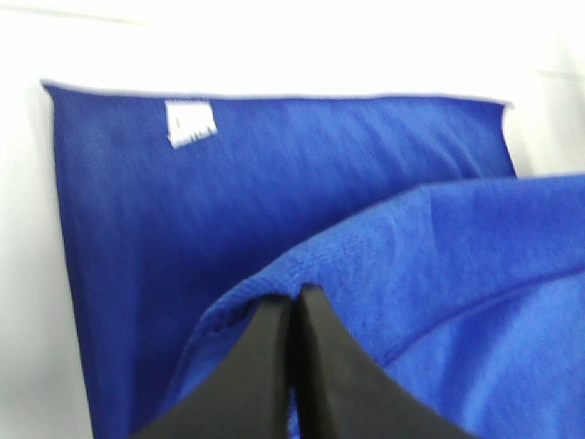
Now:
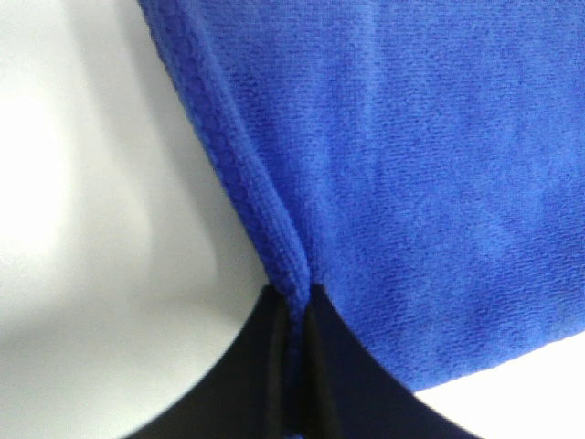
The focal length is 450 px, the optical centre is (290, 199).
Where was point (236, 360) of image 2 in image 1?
on the gripper
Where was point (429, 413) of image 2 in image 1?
on the gripper
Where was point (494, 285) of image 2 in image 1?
out of view
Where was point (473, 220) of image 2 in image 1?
out of view
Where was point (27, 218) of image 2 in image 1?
out of view
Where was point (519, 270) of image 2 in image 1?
out of view
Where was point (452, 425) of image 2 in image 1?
on the gripper
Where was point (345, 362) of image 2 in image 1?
on the gripper
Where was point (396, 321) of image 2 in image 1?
out of view
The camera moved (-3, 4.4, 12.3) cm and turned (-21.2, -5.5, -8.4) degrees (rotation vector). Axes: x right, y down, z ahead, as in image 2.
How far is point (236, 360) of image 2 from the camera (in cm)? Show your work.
Match in image 1: it moves with the camera, so can't triangulate
Depth: about 8.1 cm
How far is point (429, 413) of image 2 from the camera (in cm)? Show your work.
Match in image 1: it moves with the camera, so can't triangulate
Depth: about 6.5 cm
